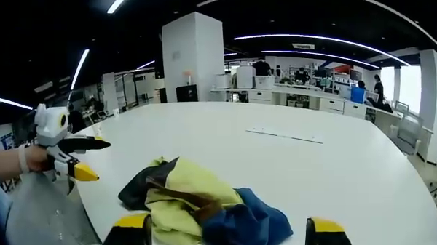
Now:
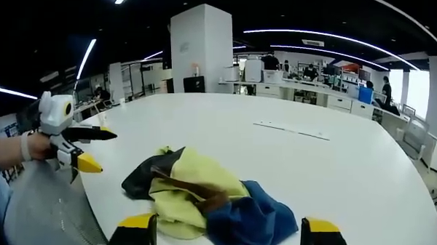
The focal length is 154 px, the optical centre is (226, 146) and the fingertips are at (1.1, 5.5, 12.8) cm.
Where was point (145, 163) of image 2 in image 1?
[140, 175]
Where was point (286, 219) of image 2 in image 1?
[280, 224]
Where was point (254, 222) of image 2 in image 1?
[248, 228]
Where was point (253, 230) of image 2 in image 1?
[247, 235]
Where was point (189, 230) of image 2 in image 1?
[185, 238]
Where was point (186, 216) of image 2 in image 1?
[182, 225]
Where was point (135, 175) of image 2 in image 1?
[131, 186]
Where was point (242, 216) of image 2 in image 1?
[237, 222]
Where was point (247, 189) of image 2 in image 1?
[240, 196]
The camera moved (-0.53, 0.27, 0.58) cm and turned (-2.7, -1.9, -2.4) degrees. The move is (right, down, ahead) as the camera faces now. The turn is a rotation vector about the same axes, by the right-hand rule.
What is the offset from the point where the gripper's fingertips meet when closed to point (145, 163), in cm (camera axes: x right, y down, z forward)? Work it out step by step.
Same point in image 1: (140, 175)
Lens distortion: too large to triangulate
Depth by eye ≈ 28.8 cm
Right of the camera ≈ -16.9 cm
Down from the camera ≈ 3.6 cm
Offset = (right, down, depth) - fingertips = (-16.9, 3.6, 28.8) - (1.1, 5.5, 12.8) = (-18.0, -1.9, 16.0) cm
If I closed now, would that point be between the fingertips? no
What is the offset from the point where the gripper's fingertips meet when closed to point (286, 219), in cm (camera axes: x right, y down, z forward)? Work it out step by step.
Same point in image 1: (280, 224)
Lens distortion: too large to triangulate
Depth by eye ≈ 17.8 cm
Right of the camera ≈ 8.0 cm
Down from the camera ≈ 9.8 cm
Offset = (right, down, depth) - fingertips = (8.0, 9.8, 17.8) - (1.1, 5.5, 12.8) = (6.9, 4.3, 5.0) cm
If I closed now, would that point be between the fingertips? no
